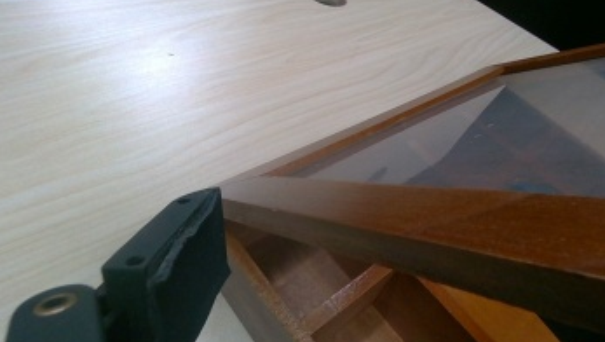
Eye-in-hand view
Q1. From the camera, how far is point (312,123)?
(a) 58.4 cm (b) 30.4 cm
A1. b

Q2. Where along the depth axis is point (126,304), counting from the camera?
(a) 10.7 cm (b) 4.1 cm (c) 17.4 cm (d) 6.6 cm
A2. d

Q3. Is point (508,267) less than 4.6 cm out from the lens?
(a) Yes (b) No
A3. b

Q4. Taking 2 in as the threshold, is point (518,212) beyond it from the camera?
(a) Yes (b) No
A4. a

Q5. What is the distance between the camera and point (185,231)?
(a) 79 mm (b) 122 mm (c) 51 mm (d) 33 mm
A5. a

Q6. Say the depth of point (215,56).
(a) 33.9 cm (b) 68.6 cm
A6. a

